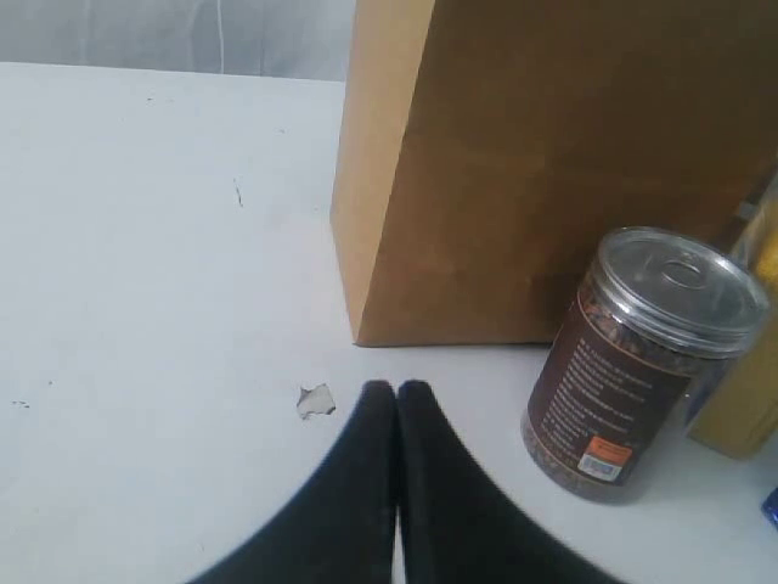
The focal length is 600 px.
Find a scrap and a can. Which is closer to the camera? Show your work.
Scrap: at (315, 399), depth ≈ 32.6 cm
Can: at (640, 359), depth ≈ 25.4 cm
Compare the depths: 25.4 < 32.6
Closer to the camera: can
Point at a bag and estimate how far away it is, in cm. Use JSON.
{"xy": [547, 157], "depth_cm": 29.1}
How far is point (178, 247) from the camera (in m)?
0.413
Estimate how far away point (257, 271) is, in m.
0.406
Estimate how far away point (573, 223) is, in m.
0.322
